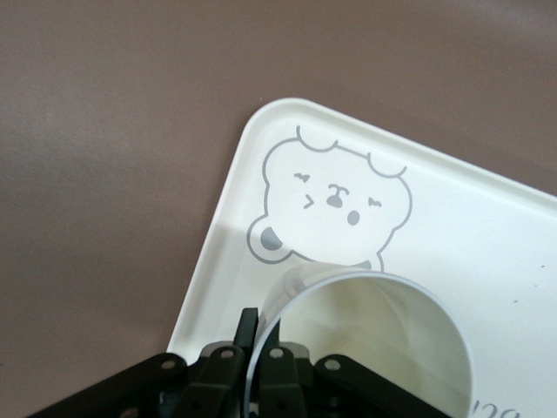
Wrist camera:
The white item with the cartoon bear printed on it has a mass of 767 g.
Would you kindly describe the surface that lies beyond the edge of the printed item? It is a plain, smooth-looking brown surface.
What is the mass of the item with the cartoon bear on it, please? 767 g
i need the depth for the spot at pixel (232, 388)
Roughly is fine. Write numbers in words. ten centimetres
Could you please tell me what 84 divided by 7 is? It is 12.
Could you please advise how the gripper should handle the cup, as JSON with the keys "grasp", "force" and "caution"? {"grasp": "pinch the side wall with one finger inside and one outside", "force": "gentle", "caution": "keep it upright and lift it straight up before moving sideways"}
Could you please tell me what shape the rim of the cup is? The rim of the cup is round.
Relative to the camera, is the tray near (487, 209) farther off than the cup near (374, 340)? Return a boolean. true
